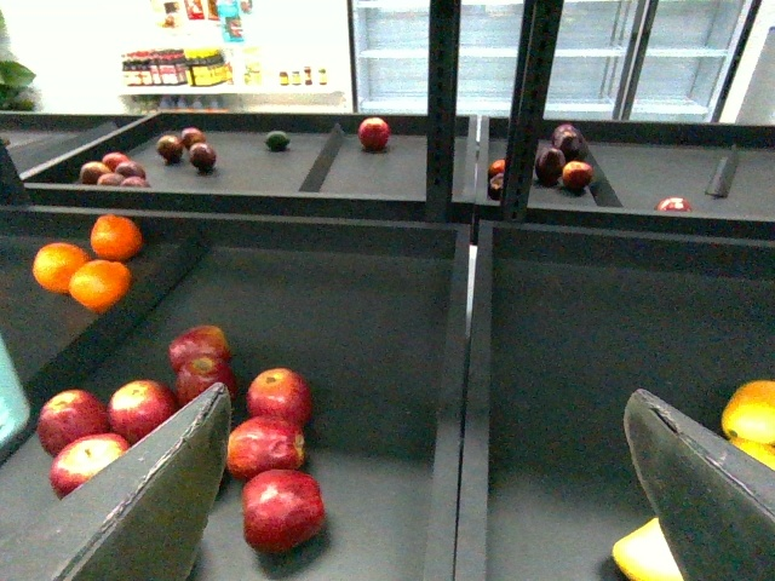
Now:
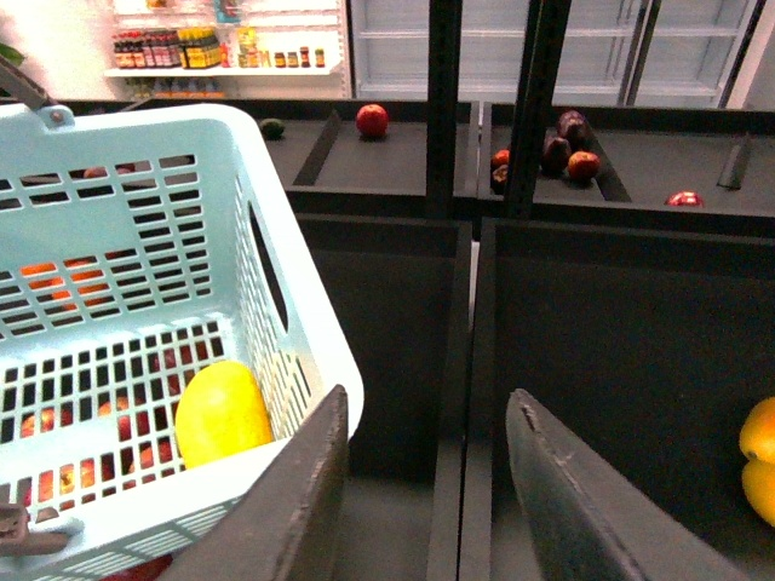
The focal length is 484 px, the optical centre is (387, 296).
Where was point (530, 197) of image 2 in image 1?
[526, 202]
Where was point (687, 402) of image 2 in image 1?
[675, 390]
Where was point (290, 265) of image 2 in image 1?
moved
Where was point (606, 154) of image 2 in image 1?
[598, 164]
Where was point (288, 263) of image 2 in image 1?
moved
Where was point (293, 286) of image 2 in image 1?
moved
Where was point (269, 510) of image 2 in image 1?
on the gripper
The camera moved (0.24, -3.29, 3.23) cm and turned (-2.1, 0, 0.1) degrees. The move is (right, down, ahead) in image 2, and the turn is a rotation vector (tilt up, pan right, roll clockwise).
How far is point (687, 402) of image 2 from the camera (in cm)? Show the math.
In image 1: (675, 390)
Lens distortion: small
Without the rotation = (675, 390) rotated by (2.1, 0, -0.1) degrees = (673, 371)
Shift in y = 371 − 402 = -31 px
Pixels from centre = 371 − 296 = 75 px
Depth = (focal length × move down − pixels from centre × move ahead) / shift = (484 × (-3.29) − 75 × 3.23) / (-31) = (-1592.36 − 242.25) / (-31) = -1834.61 / (-31) = 59.2 cm
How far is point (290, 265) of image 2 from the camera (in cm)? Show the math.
In image 1: it moved, so can't triangulate
Depth by eye ≈ 27.3 cm
